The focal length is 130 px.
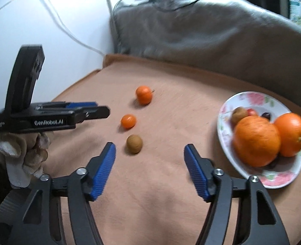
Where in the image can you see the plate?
(276, 178)

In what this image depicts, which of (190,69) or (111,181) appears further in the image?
(190,69)

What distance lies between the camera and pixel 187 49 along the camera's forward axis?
25.8 centimetres

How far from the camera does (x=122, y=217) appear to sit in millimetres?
132

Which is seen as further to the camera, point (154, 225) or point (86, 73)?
point (86, 73)

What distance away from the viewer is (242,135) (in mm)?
127

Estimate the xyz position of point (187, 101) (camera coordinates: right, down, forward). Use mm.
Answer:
(72, -41, 251)

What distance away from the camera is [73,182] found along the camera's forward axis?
62 millimetres

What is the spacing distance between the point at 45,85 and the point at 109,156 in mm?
365

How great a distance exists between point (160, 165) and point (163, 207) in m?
0.059

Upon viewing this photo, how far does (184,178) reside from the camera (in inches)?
6.25

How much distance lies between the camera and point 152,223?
4.90 inches

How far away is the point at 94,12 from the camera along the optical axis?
0.953 ft

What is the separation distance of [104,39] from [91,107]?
348mm

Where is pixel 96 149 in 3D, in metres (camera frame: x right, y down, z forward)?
(-0.090, 0.047, 0.209)

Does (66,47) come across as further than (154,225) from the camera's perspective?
Yes

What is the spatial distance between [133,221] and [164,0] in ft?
1.376

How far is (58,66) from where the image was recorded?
0.993ft

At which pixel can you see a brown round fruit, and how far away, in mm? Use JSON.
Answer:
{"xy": [134, 144], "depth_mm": 189}
